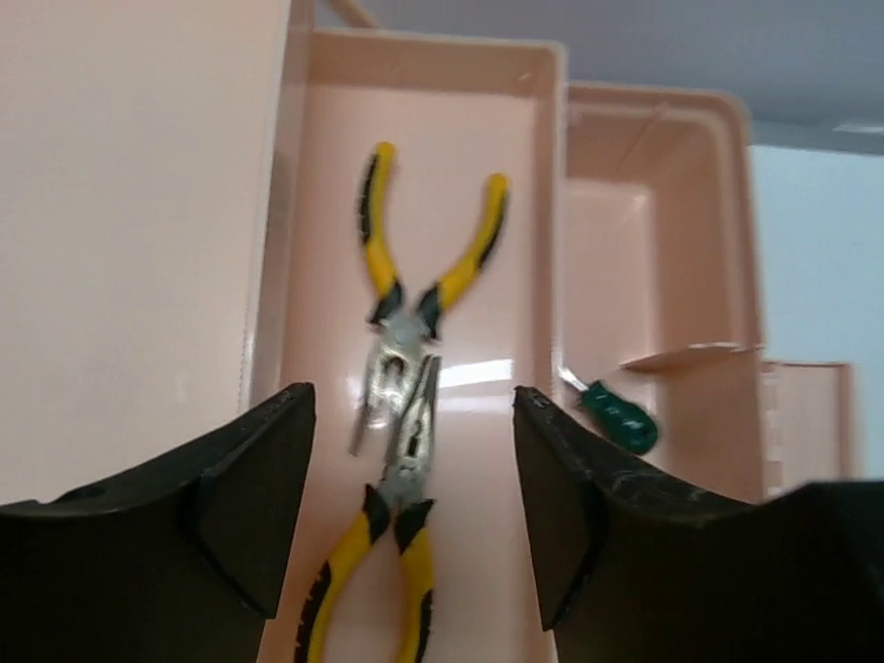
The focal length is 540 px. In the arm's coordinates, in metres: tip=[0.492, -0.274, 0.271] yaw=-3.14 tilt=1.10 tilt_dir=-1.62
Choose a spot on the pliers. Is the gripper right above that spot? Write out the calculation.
Pliers: at (397, 497)
Spot straight below the gripper: (399, 422)
Offset right in the picture ≈ -0.001 m
Offset up in the picture ≈ -0.034 m
Picture right, in the arm's axes = (cos(yaw), sin(yaw)) = (cos(-3.14), sin(-3.14)) = (-1.000, -0.002)
Picture up, in the arm's axes = (-sin(yaw), cos(yaw)) = (0.002, -1.000)
Move = offset right × picture right + offset up × picture up = -0.001 × (-1.000, -0.002) + (-0.034) × (0.002, -1.000) = (0.001, 0.034) m
Goal = tip + move = (0.492, -0.274) + (0.001, 0.034) = (0.493, -0.240) m
Distance to move = √(0.001² + 0.034²) = 0.034 m
Lined up (within 0.02 m)? 0.034 ≥ 0.02, so no
